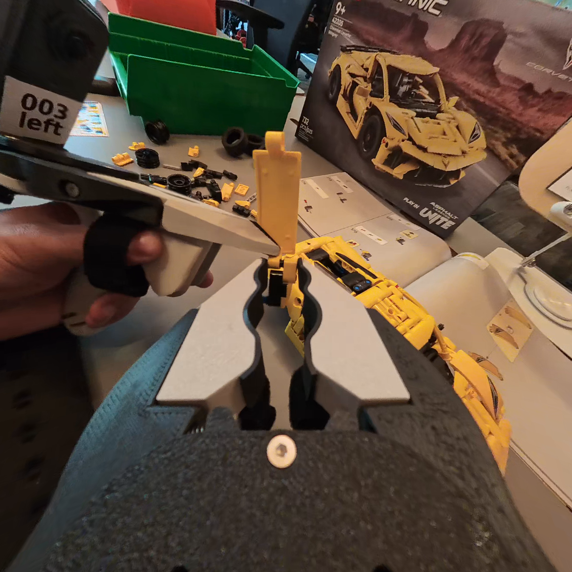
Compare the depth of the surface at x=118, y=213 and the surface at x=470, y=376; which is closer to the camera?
The surface at x=118, y=213
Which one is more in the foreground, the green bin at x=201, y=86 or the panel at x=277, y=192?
The panel
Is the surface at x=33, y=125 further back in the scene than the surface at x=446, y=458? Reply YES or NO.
YES
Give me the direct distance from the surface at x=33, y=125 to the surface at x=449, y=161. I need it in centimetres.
About 47.7cm
